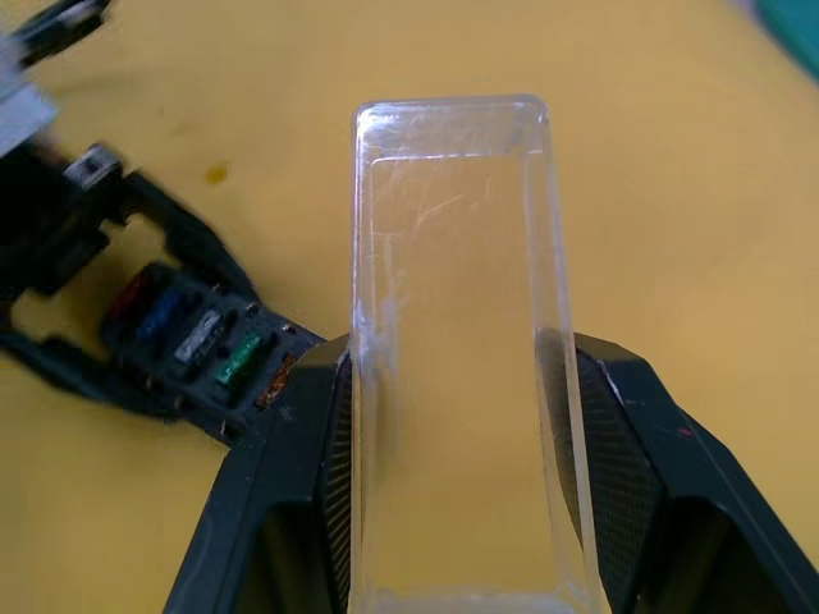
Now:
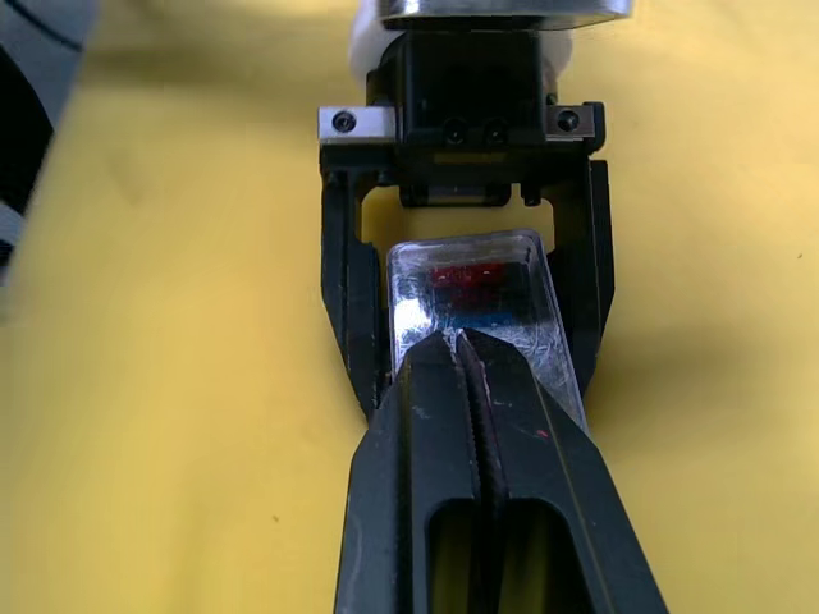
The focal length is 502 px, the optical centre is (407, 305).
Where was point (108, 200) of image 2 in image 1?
out of view
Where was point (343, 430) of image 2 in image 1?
[84, 473]
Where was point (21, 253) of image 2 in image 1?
out of view
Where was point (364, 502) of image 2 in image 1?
on the gripper
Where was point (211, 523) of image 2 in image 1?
out of view
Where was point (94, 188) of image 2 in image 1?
out of view
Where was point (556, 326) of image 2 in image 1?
moved
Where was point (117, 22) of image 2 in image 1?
out of view
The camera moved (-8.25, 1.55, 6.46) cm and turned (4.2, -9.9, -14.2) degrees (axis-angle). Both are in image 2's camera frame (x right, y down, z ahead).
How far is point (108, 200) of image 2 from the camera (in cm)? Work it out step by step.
Match in image 1: out of view, so can't triangulate
Depth by eye: about 17.4 cm
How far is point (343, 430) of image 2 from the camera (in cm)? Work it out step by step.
Match in image 1: (84, 473)
Lens distortion: small
Without the rotation = (84, 473) rotated by (-4.2, 9.9, 14.2) degrees = (158, 428)
Parallax in x = 158 - 343 = -185 px
Pixels from centre = 158 - 407 = -249 px
Depth = (focal length * move right - pixels from centre * move ahead) / parallax = (502 * (-8.25) - (-249) * 6.46) / (-185) = (-4141.5 - (-1608.54)) / (-185) = -2532.96 / (-185) = 13.7 cm
